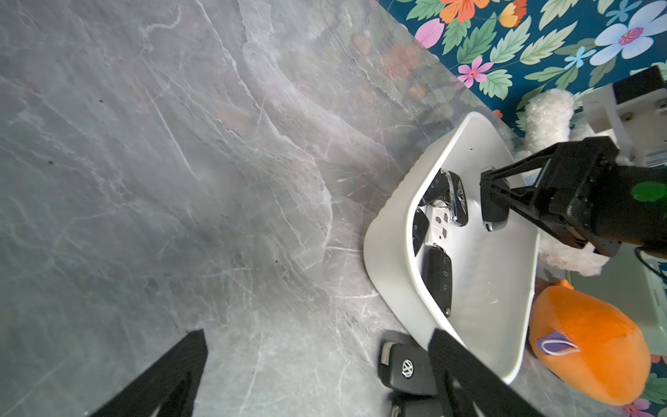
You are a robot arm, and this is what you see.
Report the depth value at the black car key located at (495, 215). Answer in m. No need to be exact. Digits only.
0.25
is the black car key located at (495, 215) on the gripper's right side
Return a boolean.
True
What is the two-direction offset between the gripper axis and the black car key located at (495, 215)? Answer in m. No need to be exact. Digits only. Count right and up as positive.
[0.19, -0.03]
